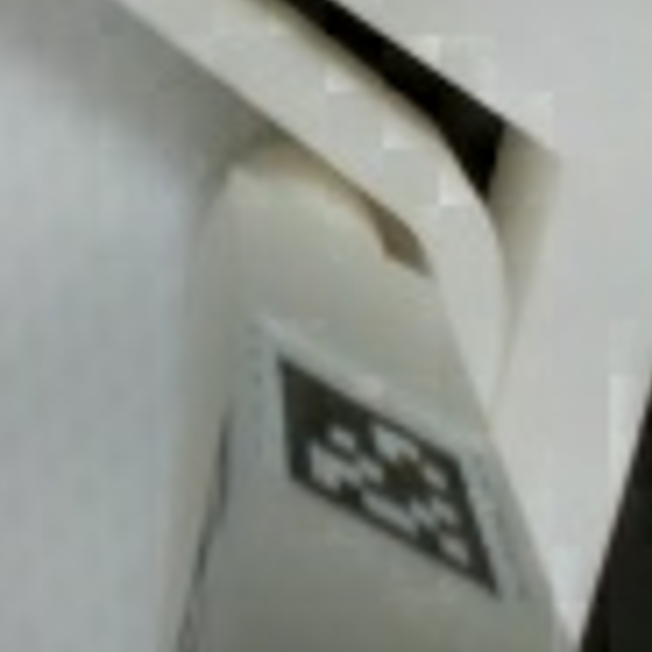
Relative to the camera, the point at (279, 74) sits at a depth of 157 millimetres.
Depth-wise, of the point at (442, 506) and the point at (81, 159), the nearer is the point at (442, 506).
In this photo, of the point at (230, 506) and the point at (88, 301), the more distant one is the point at (88, 301).
